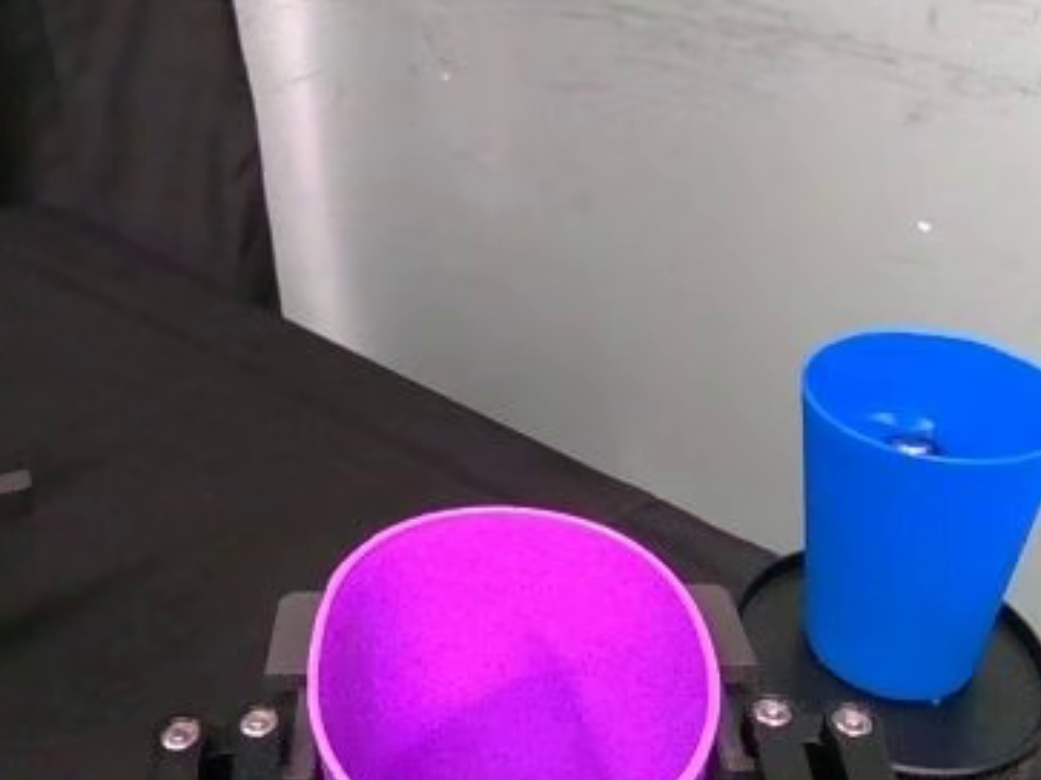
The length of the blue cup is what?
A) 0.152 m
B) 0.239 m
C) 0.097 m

C

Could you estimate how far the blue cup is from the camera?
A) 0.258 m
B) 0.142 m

A

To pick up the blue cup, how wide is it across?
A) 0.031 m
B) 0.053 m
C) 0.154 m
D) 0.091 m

B

